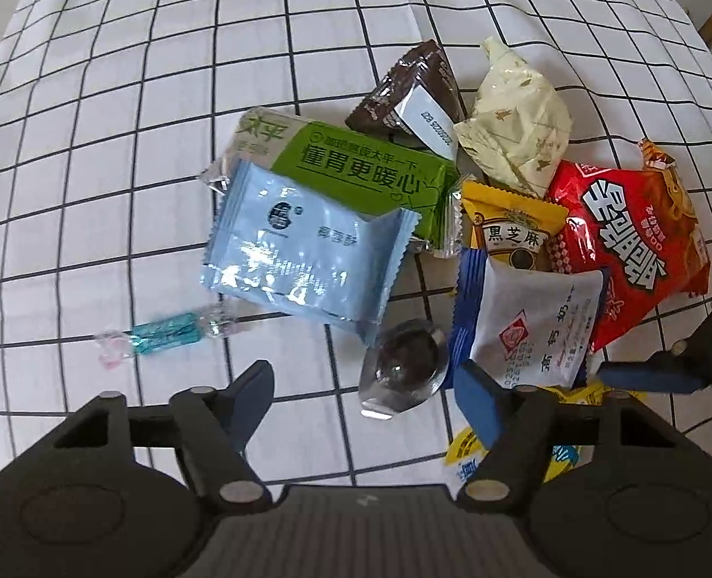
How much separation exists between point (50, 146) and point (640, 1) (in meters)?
0.509

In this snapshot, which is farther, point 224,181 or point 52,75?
point 52,75

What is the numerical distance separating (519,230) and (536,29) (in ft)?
0.563

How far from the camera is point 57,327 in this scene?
6.98 inches

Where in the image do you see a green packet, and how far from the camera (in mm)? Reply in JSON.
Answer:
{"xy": [363, 164], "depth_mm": 184}

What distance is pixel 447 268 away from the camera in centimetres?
19.6

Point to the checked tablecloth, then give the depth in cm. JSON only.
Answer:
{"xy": [145, 119], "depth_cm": 20.3}

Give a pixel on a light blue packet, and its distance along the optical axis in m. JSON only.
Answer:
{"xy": [302, 254], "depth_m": 0.169}

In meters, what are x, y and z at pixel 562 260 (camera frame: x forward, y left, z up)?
(0.189, -0.102, 0.013)

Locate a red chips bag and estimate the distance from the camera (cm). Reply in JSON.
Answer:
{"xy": [633, 243], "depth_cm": 17.6}

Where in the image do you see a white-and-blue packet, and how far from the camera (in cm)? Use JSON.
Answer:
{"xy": [531, 326], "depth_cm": 16.4}

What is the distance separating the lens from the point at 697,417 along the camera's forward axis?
18.6cm

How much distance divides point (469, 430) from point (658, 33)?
381mm

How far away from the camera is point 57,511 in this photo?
4.8 cm

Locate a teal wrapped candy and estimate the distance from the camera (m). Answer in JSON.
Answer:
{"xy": [163, 335], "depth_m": 0.176}

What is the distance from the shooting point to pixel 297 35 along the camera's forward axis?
0.220 metres

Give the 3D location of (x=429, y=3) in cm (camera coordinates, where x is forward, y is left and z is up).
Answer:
(23.3, -4.9, 19.3)

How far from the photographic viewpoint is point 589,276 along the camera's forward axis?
0.161 meters

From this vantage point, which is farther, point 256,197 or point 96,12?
point 96,12

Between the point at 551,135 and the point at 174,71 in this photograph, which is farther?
the point at 174,71

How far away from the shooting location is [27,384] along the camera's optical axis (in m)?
0.169

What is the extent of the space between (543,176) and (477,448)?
5.06 inches

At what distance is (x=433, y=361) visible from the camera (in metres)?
0.182
